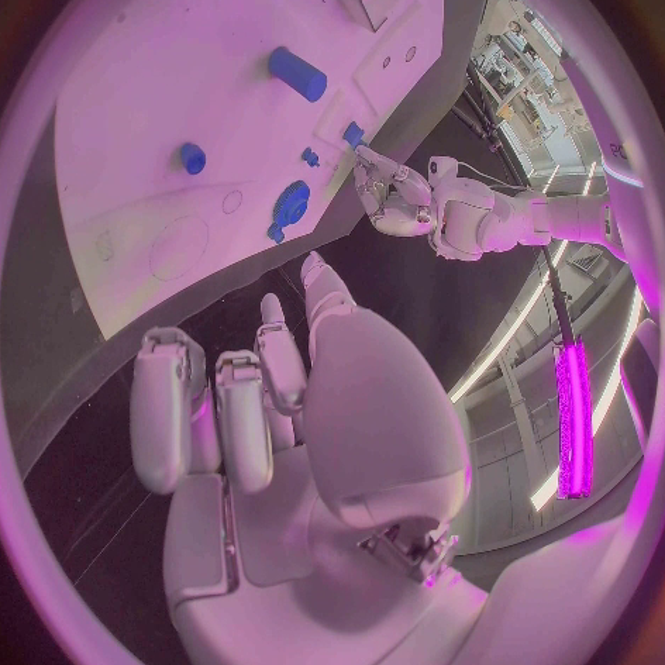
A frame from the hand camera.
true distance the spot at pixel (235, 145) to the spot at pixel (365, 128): 21.1 cm.
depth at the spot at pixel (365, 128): 22.0 cm.
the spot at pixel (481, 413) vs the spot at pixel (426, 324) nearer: The spot at pixel (426, 324).
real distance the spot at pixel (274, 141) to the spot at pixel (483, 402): 304.6 cm.
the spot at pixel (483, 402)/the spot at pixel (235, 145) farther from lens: The spot at pixel (483, 402).
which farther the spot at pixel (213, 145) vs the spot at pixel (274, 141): The spot at pixel (274, 141).
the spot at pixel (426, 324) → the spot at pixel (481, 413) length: 203.6 cm.
